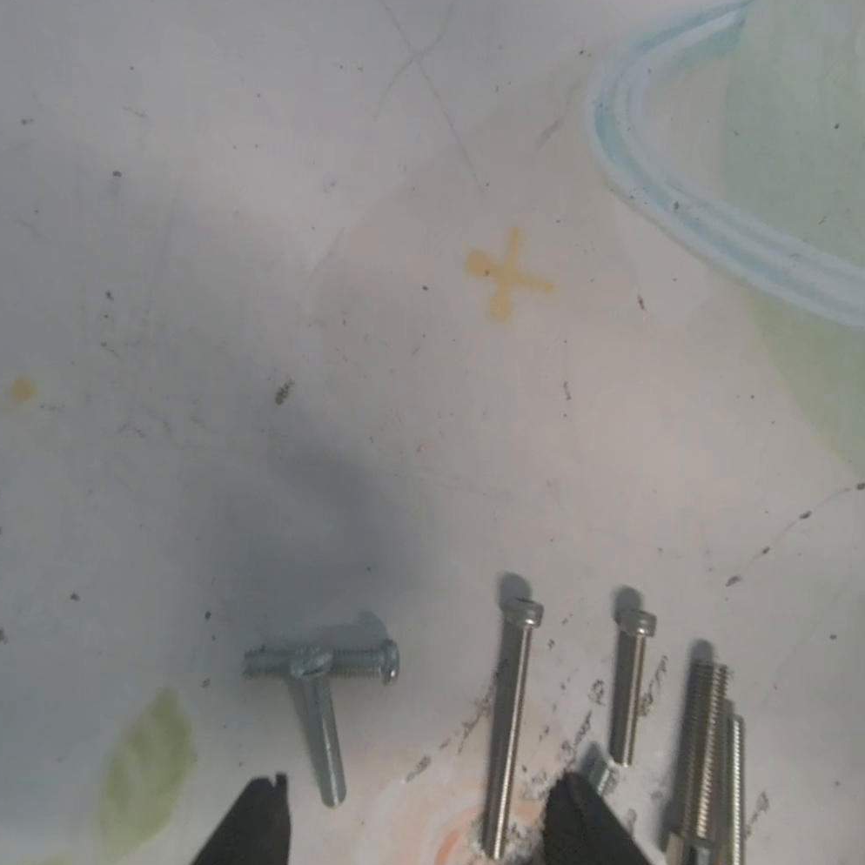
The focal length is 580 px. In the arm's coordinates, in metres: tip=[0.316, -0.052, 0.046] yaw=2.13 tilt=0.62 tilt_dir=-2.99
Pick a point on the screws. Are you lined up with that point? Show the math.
Screws: at (631, 680)
Going straight down, the gripper lands at: (369, 707)
Error right in the image ≈ 0.066 m
Error up in the image ≈ 0.001 m
Image right, in the arm's axes = (cos(yaw), sin(yaw)) = (cos(2.13), sin(2.13)) = (-0.531, 0.848)
Image up, in the arm's axes = (-sin(yaw), cos(yaw)) = (-0.848, -0.531)
Move = error right × image right + error up × image up = 0.066 × (-0.531, 0.848) + 0.001 × (-0.848, -0.531) = (-0.036, 0.055) m
New position = tip + move = (0.316, -0.052) + (-0.036, 0.055) = (0.280, 0.003) m
Distance to move = √((-0.036)² + 0.055²) = 0.066 m
Lined up (within 0.02 m)? 0.066 ≥ 0.02, so no
